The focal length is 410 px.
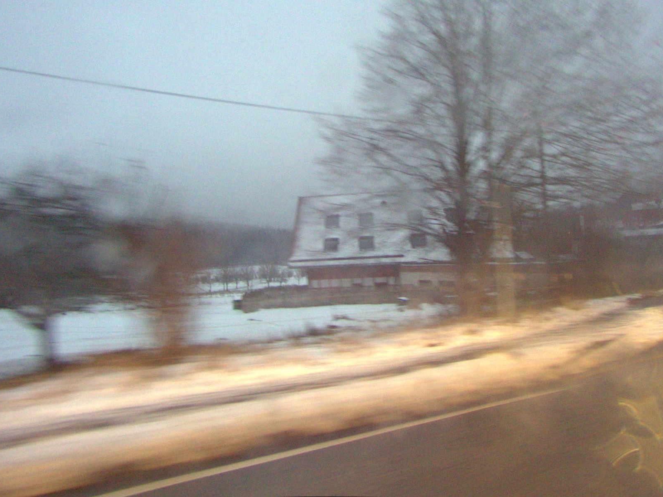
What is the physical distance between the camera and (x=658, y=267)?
21.5 m

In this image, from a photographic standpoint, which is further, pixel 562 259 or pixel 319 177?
pixel 562 259

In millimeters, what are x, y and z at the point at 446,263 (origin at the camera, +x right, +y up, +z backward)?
(3183, -404, -11382)

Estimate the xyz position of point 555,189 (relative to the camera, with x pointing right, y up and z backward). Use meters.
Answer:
(5.95, 1.52, -10.89)

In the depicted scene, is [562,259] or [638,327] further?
[562,259]

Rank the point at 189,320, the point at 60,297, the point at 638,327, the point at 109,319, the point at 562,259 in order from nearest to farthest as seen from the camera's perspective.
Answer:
the point at 109,319
the point at 189,320
the point at 638,327
the point at 60,297
the point at 562,259

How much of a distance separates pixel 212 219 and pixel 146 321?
1.94 meters

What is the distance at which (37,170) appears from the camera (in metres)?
10.7

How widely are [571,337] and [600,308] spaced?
5.59m

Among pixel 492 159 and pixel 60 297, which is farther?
pixel 492 159

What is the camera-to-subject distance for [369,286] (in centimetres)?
3287

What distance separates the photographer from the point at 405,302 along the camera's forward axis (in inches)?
991

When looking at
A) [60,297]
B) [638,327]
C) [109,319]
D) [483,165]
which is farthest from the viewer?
[483,165]

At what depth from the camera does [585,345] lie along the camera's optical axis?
7486mm

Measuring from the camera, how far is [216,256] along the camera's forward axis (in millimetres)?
6643

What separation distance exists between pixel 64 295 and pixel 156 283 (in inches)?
269

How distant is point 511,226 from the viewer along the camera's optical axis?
1009cm

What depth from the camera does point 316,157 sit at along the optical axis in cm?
1147

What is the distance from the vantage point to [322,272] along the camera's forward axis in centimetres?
3952

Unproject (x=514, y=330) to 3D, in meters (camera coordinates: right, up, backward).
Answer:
(3.96, -1.70, -8.83)

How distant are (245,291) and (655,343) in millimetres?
40944

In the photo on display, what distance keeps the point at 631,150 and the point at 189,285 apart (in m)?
12.4

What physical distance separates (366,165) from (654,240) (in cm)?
1807
